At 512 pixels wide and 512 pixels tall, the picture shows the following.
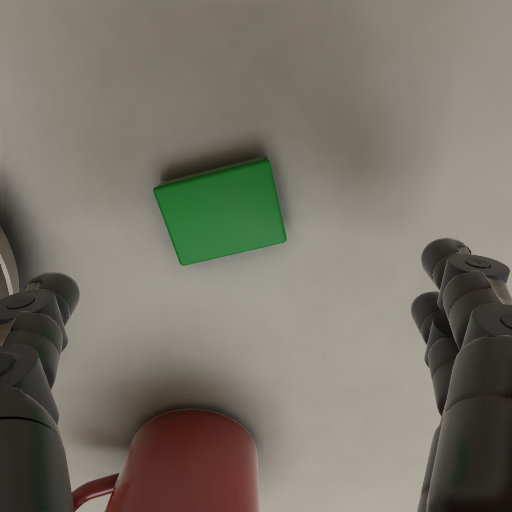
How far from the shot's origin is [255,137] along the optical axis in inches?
6.34

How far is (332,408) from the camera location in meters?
0.234

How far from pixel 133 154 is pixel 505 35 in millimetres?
183

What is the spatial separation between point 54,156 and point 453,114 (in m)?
0.200

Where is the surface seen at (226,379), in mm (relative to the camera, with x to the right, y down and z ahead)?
(-20, 85, 222)

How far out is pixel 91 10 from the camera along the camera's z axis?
14.0 centimetres

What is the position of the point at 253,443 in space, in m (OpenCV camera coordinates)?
(-0.002, 0.138, 0.237)

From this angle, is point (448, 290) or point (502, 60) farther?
point (502, 60)

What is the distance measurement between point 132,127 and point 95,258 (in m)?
0.077

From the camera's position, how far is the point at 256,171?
0.495ft

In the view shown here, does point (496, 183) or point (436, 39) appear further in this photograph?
point (496, 183)

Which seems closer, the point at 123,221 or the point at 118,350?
the point at 123,221

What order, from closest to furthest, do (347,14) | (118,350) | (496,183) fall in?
(347,14)
(496,183)
(118,350)

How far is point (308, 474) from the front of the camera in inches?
10.32

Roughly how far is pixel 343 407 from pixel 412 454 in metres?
0.079

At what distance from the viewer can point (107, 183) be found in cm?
16.9

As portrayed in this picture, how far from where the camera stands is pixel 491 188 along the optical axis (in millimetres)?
173

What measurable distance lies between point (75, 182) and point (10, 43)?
64 millimetres

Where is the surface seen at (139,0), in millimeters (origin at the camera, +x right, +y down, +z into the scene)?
(-50, -110, 139)

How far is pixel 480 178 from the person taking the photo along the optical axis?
0.170m

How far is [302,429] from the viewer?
0.242 metres

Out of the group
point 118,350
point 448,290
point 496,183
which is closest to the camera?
point 448,290

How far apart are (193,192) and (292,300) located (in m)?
0.090
